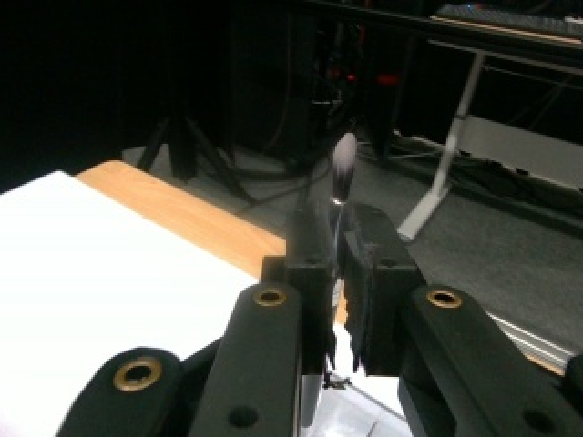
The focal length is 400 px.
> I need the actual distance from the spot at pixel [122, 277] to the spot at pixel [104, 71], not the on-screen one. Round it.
43 inches
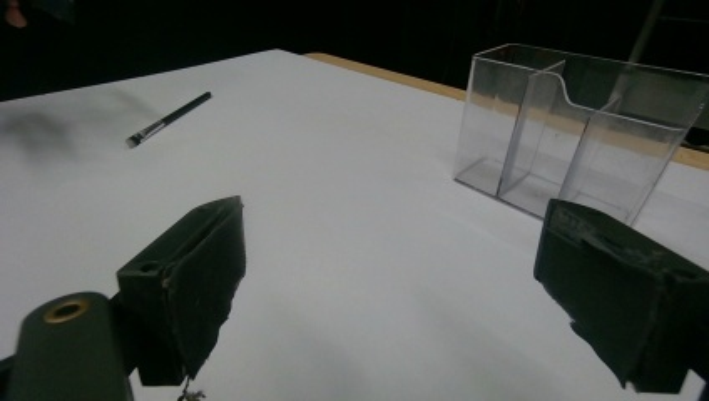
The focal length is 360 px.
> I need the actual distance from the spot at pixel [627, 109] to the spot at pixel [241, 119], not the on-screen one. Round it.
14 inches
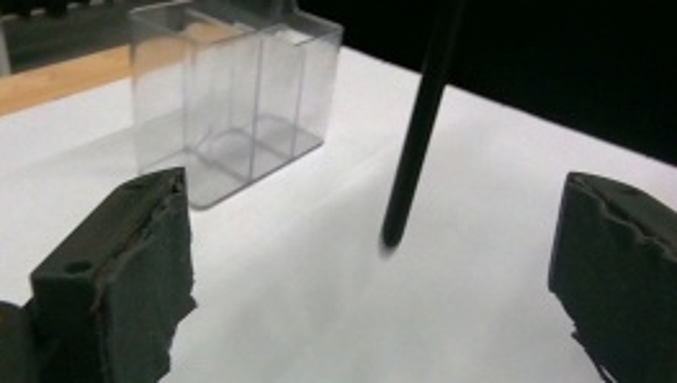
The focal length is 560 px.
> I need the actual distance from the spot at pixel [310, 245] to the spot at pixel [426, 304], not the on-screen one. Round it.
3 inches
